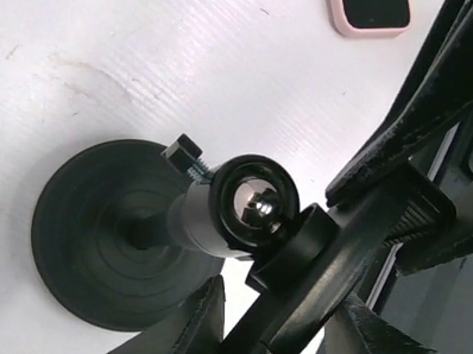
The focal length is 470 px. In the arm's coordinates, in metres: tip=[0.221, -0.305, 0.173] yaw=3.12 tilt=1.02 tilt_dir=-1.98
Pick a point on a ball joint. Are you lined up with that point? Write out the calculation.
Ball joint: pixel (253, 206)
Going straight down, the gripper lands at: (147, 268)
Gap right in the image ≈ -0.016 m, ignoring height (the point only appears right of the landing spot because of the viewpoint)
Gap up in the image ≈ 0.025 m
Image right, in the arm's axes = (cos(yaw), sin(yaw)) = (cos(3.12), sin(3.12)) = (-1.000, 0.022)
Image up, in the arm's axes = (-sin(yaw), cos(yaw)) = (-0.022, -1.000)
Move = gap right × image right + gap up × image up = -0.016 × (-1.000, 0.022) + 0.025 × (-0.022, -1.000) = (0.015, -0.025) m
Goal = tip + move = (0.221, -0.305) + (0.015, -0.025) = (0.236, -0.330) m
Length of the move = √(0.015² + (-0.025)²) = 0.029 m
Lined up (within 0.02 m)? 0.029 ≥ 0.02, so no
